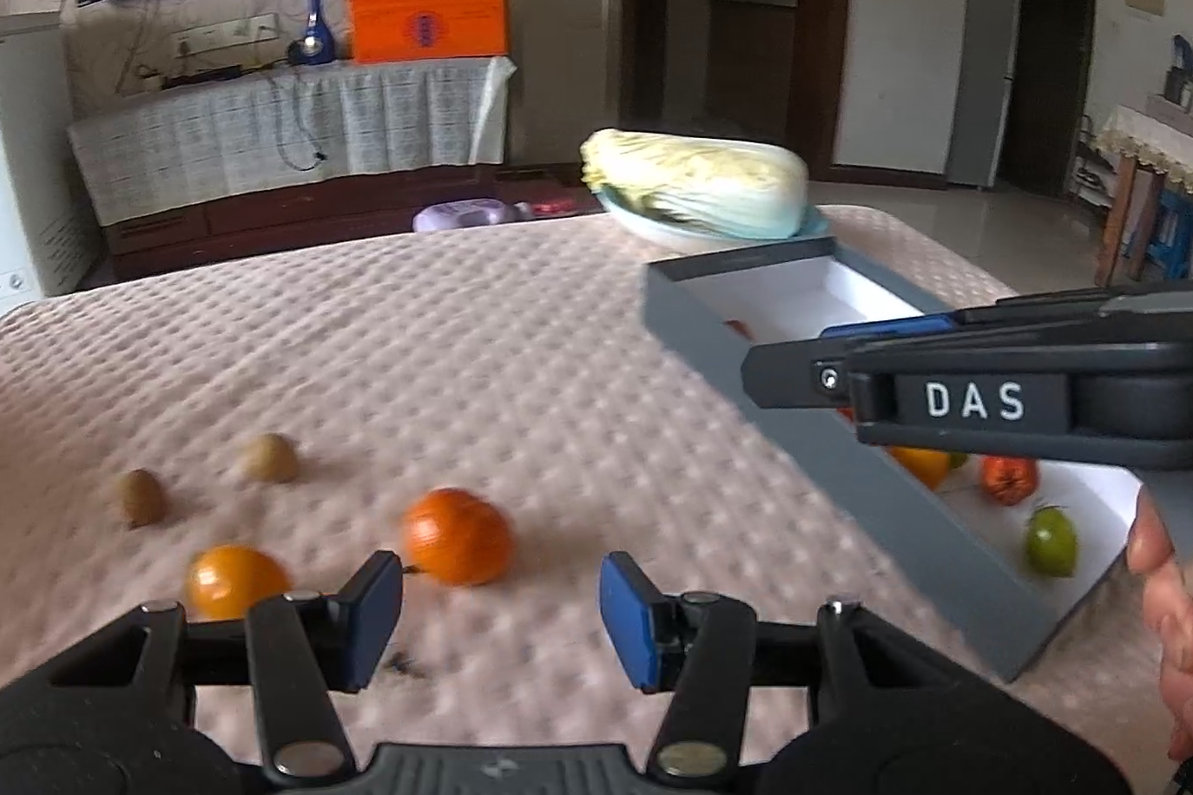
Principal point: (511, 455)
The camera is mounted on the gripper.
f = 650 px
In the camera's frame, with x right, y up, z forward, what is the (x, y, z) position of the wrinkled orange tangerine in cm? -1.6, -4.3, 22.8
